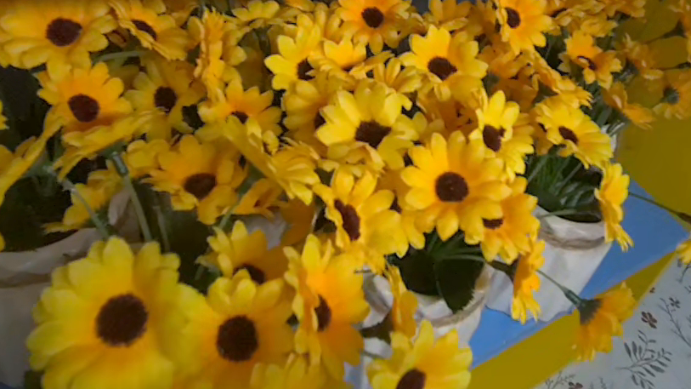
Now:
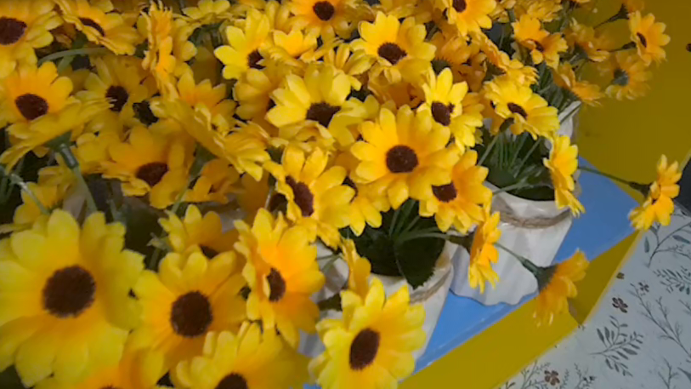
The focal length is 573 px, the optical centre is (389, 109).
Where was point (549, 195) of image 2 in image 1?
[594, 221]
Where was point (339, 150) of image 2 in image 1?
[388, 172]
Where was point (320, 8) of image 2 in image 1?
[369, 15]
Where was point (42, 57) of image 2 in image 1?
[95, 59]
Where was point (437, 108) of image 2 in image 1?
[488, 132]
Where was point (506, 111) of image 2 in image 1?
[557, 136]
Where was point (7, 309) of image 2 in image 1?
[61, 337]
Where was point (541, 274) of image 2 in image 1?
[585, 307]
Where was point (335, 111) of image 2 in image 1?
[385, 132]
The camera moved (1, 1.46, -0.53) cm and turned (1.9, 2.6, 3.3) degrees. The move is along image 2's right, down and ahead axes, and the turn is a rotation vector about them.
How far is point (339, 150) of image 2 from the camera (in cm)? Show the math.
In image 1: (388, 172)
Lens distortion: small
Corrected for the turn = (388, 172) rotated by (-1.9, -2.6, -3.3) degrees = (366, 192)
Parallax in y = 192 - 150 = 42 px
Pixels from centre = 192 - 109 = 83 px
Depth = (focal length * move down - pixels from centre * move ahead) / parallax = (573 * 1.46 - 83 * (-0.53)) / 42 = (836.58 - (-43.99)) / 42 = 880.57 / 42 = 21.0 cm
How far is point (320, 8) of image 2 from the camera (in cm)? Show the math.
In image 1: (369, 15)
Lens distortion: small, but non-square pixels can throw off triangulation
Depth: about 29.2 cm
